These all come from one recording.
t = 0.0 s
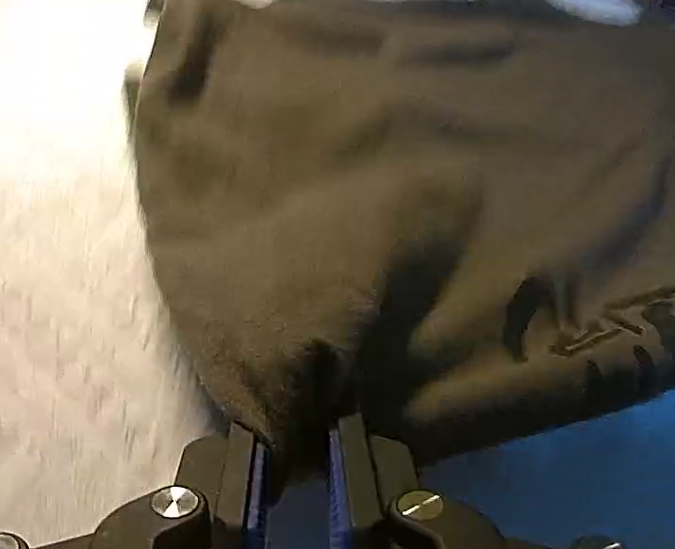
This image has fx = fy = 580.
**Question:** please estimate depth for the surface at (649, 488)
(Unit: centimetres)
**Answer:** Roughly 18 centimetres

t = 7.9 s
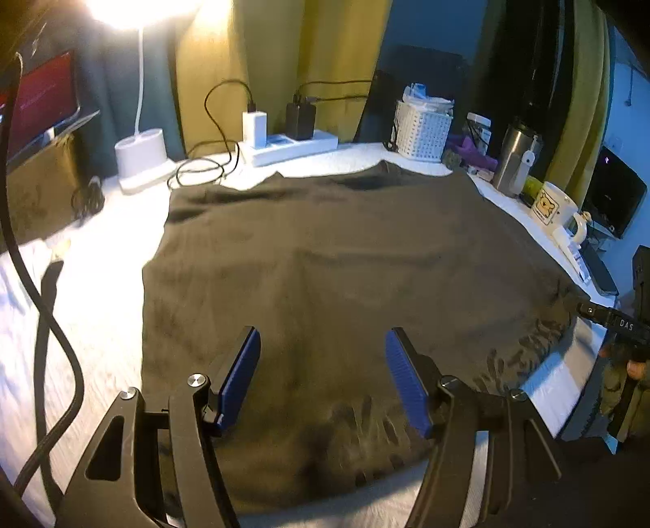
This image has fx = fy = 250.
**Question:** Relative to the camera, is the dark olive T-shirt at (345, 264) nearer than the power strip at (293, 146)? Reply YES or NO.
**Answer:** YES

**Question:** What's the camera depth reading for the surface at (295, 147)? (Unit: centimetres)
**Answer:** Roughly 39 centimetres

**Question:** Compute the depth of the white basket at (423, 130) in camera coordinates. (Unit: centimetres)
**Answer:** Roughly 41 centimetres

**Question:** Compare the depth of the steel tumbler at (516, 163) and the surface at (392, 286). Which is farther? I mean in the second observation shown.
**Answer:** The steel tumbler at (516, 163)

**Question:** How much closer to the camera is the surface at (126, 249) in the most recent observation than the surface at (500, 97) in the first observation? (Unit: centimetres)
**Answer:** 11 centimetres

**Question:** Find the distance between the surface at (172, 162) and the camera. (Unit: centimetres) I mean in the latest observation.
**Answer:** Roughly 34 centimetres

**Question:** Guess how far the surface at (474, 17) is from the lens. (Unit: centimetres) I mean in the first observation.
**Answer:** Roughly 39 centimetres

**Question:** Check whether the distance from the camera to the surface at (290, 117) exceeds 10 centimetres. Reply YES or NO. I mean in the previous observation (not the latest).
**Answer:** YES

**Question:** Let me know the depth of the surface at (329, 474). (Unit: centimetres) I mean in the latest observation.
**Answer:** Roughly 10 centimetres

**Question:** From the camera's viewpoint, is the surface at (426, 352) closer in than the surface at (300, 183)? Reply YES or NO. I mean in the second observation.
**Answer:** YES

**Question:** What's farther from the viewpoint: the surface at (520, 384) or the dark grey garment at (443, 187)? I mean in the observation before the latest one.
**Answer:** The dark grey garment at (443, 187)

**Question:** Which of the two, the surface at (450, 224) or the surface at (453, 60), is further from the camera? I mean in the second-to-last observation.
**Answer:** The surface at (453, 60)

